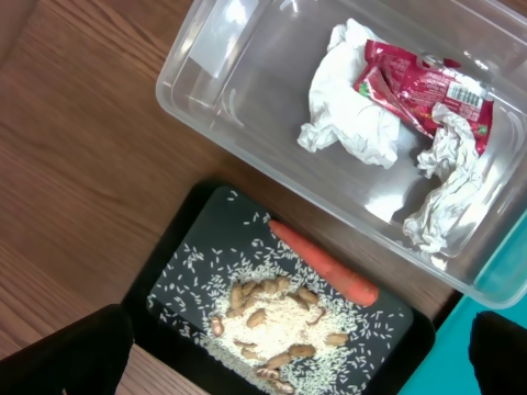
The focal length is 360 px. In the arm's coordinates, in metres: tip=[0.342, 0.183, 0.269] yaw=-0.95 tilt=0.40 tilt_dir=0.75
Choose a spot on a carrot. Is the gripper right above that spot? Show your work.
Carrot: at (358, 290)
Where the gripper would land: (315, 216)
Offset right in the image ≈ 0.043 m
Offset up in the image ≈ -0.067 m
Image right, in the arm's axes = (cos(yaw), sin(yaw)) = (cos(-0.95), sin(-0.95)) = (0.582, -0.813)
Image up, in the arm's axes = (-sin(yaw), cos(yaw)) = (0.813, 0.582)
Move = offset right × image right + offset up × image up = 0.043 × (0.582, -0.813) + (-0.067) × (0.813, 0.582) = (-0.029, -0.074) m
Goal = tip + move = (0.342, 0.183) + (-0.029, -0.074) = (0.313, 0.109) m
Distance to move = √((-0.029)² + (-0.074)²) = 0.079 m
Lined up (within 0.02 m)? 0.079 ≥ 0.02, so no
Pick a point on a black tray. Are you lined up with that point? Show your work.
Black tray: at (219, 223)
Where the gripper would land: (315, 216)
Offset right in the image ≈ -0.100 m
Offset up in the image ≈ -0.008 m
Image right, in the arm's axes = (cos(yaw), sin(yaw)) = (cos(-0.95), sin(-0.95)) = (0.582, -0.813)
Image up, in the arm's axes = (-sin(yaw), cos(yaw)) = (0.813, 0.582)
Move = offset right × image right + offset up × image up = -0.100 × (0.582, -0.813) + (-0.008) × (0.813, 0.582) = (-0.065, 0.077) m
Goal = tip + move = (0.342, 0.183) + (-0.065, 0.077) = (0.277, 0.260) m
Distance to move = √((-0.065)² + 0.077²) = 0.101 m
Lined up (within 0.02 m)? 0.101 ≥ 0.02, so no
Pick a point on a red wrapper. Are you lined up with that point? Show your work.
Red wrapper: at (406, 83)
Where the gripper would land: (315, 216)
Offset right in the image ≈ 0.079 m
Offset up in the image ≈ 0.123 m
Image right, in the arm's axes = (cos(yaw), sin(yaw)) = (cos(-0.95), sin(-0.95)) = (0.582, -0.813)
Image up, in the arm's axes = (-sin(yaw), cos(yaw)) = (0.813, 0.582)
Move = offset right × image right + offset up × image up = 0.079 × (0.582, -0.813) + 0.123 × (0.813, 0.582) = (0.146, 0.007) m
Goal = tip + move = (0.342, 0.183) + (0.146, 0.007) = (0.488, 0.190) m
Distance to move = √(0.146² + 0.007²) = 0.146 m
Lined up (within 0.02 m)? 0.146 ≥ 0.02, so no
